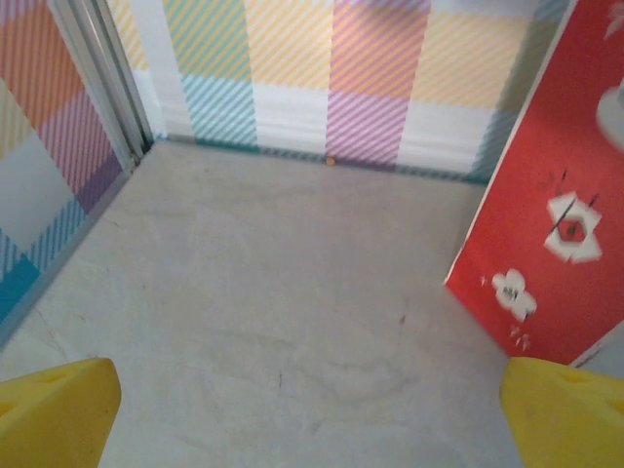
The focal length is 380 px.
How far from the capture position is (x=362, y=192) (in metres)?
0.43

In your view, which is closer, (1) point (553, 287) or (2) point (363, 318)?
(1) point (553, 287)

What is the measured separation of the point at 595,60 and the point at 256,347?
0.28m

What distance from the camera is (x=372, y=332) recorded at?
316 millimetres

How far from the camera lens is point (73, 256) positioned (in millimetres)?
363

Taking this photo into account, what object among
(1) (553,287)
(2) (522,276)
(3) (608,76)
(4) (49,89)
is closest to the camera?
(3) (608,76)

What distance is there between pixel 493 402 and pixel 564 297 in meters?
0.10

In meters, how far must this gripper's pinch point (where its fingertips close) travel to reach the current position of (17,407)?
0.06

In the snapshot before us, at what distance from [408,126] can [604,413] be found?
0.40 m

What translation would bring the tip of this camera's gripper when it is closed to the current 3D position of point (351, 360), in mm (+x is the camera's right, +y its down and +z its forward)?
(35, 63, 208)

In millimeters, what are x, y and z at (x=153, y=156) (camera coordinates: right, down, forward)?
(-186, -96, 464)

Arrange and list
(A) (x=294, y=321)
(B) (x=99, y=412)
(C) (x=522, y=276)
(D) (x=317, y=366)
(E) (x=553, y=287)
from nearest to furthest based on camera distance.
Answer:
(B) (x=99, y=412) → (E) (x=553, y=287) → (C) (x=522, y=276) → (D) (x=317, y=366) → (A) (x=294, y=321)

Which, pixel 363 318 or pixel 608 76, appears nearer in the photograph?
pixel 608 76

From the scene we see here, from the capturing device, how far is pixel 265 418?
272 millimetres

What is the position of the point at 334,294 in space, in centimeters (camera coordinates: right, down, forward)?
(2.5, 5.3, 34.0)

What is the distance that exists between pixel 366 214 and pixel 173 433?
0.861ft

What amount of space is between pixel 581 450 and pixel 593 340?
207 mm

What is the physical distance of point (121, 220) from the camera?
0.40 m

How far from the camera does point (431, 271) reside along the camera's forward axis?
0.36 m

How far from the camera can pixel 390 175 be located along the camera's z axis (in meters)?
0.44

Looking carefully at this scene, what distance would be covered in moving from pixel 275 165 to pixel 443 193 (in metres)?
0.20

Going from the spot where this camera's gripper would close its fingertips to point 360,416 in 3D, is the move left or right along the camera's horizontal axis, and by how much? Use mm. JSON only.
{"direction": "right", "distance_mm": 38}

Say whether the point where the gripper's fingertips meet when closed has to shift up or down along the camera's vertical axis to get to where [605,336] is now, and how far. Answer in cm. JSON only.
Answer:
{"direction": "down", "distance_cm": 2.5}

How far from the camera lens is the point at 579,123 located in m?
0.20

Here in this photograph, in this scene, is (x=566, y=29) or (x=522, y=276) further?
(x=522, y=276)

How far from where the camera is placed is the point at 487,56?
1.178ft

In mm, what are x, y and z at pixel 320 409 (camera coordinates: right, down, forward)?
(10, 126, 276)
